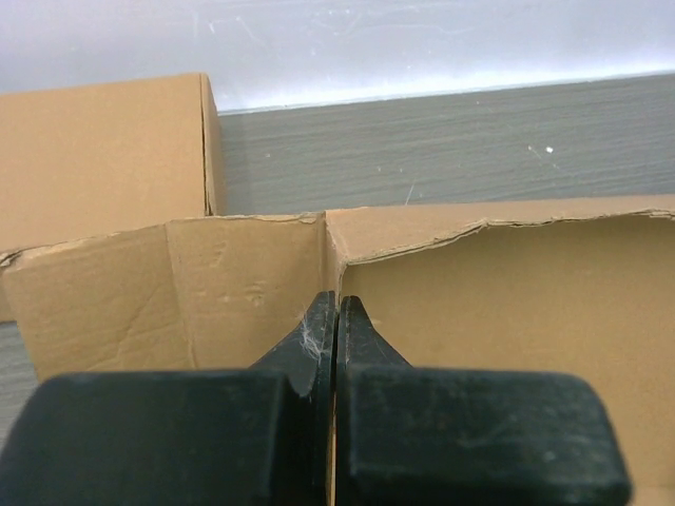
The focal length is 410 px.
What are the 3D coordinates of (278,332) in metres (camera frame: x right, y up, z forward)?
(-0.026, -0.034, 0.180)

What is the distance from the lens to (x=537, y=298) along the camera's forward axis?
18.8 cm

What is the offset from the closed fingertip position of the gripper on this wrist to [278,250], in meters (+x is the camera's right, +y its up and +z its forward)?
(-0.021, 0.019, 0.017)

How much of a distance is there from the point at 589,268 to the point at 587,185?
0.247m

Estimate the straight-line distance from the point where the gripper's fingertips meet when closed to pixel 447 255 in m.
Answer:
0.059

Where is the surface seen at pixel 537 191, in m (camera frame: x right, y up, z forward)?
(0.186, 0.060, 0.384)

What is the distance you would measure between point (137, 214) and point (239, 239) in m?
0.155

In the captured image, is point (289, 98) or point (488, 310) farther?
point (289, 98)

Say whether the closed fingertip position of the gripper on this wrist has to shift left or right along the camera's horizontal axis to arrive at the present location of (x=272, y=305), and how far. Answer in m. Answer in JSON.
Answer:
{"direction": "left", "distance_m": 0.025}

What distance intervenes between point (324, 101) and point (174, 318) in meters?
0.349

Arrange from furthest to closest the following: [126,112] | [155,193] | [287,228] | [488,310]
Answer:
[126,112], [155,193], [488,310], [287,228]

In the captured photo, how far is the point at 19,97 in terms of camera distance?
35.4 cm

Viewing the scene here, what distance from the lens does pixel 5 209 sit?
0.282m

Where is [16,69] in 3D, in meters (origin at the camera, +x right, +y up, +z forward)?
(-0.311, 0.180, 0.395)

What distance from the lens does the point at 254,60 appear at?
0.426 m

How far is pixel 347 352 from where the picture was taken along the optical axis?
9.3 centimetres

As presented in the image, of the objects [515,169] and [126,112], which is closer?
[126,112]

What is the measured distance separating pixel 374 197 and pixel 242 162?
0.437ft

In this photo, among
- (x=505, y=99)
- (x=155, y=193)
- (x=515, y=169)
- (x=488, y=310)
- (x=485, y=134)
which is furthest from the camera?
(x=505, y=99)

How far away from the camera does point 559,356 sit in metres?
0.198

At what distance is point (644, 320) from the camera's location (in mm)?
197

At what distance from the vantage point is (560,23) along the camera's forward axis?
1.481 ft

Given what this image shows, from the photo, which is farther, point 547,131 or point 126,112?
point 547,131

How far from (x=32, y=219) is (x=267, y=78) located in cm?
26.9

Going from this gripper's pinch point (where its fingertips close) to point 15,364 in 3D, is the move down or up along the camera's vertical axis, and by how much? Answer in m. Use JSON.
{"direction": "down", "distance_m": 0.058}

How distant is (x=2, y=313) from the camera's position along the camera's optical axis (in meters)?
0.294

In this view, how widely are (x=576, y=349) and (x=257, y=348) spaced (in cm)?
15.2
